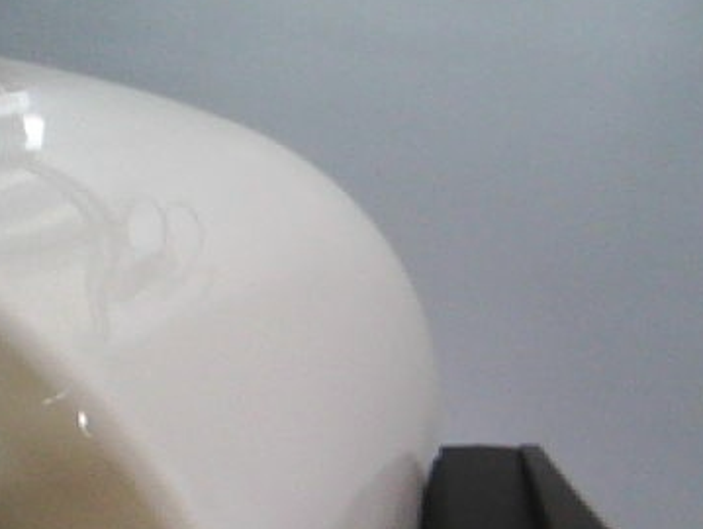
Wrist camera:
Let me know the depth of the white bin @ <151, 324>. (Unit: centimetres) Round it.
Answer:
9 centimetres
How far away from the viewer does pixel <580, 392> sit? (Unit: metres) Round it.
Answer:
1.23 metres
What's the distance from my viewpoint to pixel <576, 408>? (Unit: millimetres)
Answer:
1217 millimetres
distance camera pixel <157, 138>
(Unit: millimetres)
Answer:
115 millimetres
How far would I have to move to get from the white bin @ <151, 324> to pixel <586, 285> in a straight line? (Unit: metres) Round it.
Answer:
1.29 metres
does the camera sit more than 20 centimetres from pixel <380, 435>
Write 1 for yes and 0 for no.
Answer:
0
